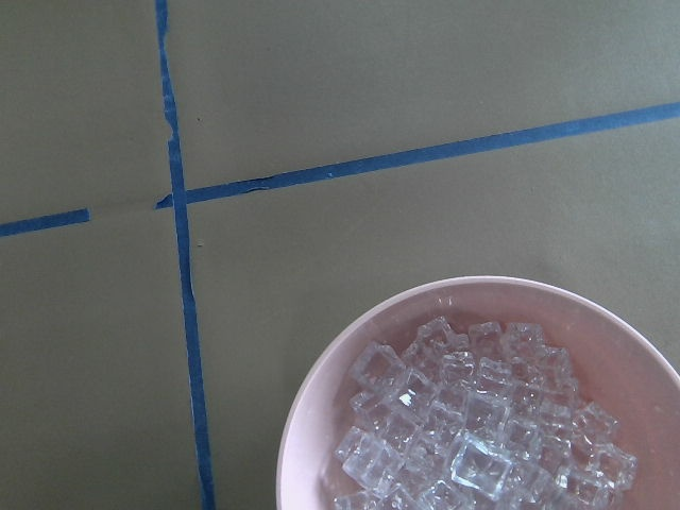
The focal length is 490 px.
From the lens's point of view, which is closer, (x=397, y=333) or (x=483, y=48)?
(x=397, y=333)

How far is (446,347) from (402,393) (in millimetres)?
38

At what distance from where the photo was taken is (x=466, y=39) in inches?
13.95

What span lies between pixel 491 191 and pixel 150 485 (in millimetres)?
316

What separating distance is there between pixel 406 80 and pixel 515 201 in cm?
11.7

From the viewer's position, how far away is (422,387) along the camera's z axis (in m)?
0.29

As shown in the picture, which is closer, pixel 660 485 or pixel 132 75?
pixel 660 485

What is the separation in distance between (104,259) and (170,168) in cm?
8.5

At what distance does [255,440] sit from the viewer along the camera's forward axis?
34.1 cm

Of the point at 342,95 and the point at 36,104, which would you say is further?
the point at 36,104

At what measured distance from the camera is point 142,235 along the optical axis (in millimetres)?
368

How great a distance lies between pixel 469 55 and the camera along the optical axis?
35.3 cm

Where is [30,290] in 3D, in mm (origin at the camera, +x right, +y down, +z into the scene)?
(-238, 28, 375)

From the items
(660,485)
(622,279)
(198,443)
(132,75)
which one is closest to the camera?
(660,485)

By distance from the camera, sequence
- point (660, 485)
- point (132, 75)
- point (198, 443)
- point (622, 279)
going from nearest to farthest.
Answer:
1. point (660, 485)
2. point (622, 279)
3. point (198, 443)
4. point (132, 75)

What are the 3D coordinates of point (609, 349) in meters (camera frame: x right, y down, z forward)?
(0.136, 0.049, 0.249)

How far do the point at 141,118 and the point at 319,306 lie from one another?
7.89 inches

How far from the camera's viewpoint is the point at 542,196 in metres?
0.34

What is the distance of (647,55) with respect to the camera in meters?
0.34

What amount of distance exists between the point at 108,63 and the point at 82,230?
13.4 centimetres

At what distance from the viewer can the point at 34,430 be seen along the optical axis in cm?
36.2

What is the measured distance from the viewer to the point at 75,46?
0.39 meters

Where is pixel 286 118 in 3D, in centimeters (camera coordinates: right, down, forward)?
(-4.1, -10.0, 36.4)
